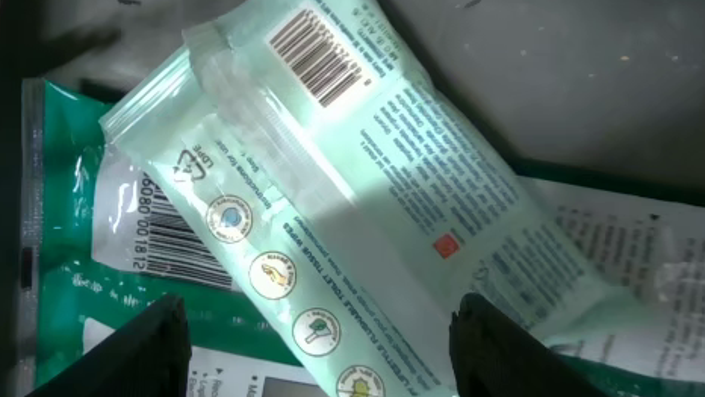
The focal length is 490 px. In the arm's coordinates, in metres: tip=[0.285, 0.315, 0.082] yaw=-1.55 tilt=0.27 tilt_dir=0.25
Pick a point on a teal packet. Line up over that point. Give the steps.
Teal packet: pixel (363, 214)
Where the gripper would land: (323, 251)
Offset right in the picture ~ 0.010 m
Offset up in the picture ~ 0.010 m
Picture right, in the arm's axes = (cos(yaw), sin(yaw)) = (cos(-1.55), sin(-1.55)) = (0.021, -1.000)
Picture up, in the arm's axes = (-sin(yaw), cos(yaw)) = (1.000, 0.021)
Move = offset right * picture right + offset up * picture up = 0.010 * (0.021, -1.000) + 0.010 * (1.000, 0.021) = (0.010, -0.010) m
New position = tip + move = (0.285, 0.315) + (0.010, -0.010) = (0.295, 0.305) m
Length of the move = sqrt(0.010**2 + (-0.010)**2) = 0.014 m
Already lined up (within 0.02 m)? 0.014 < 0.02, so yes
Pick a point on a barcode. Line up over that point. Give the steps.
Barcode: pixel (306, 43)
Where the gripper would land: (323, 251)
Offset right in the picture ~ -0.006 m
Offset up in the picture ~ 0.053 m
Picture right, in the arm's axes = (cos(yaw), sin(yaw)) = (cos(-1.55), sin(-1.55)) = (0.021, -1.000)
Picture up, in the arm's axes = (-sin(yaw), cos(yaw)) = (1.000, 0.021)
Move = offset right * picture right + offset up * picture up = -0.006 * (0.021, -1.000) + 0.053 * (1.000, 0.021) = (0.053, 0.007) m
New position = tip + move = (0.285, 0.315) + (0.053, 0.007) = (0.338, 0.322) m
Length of the move = sqrt(0.053**2 + 0.007**2) = 0.053 m
Already lined up (within 0.02 m)? 0.053 >= 0.02, so no
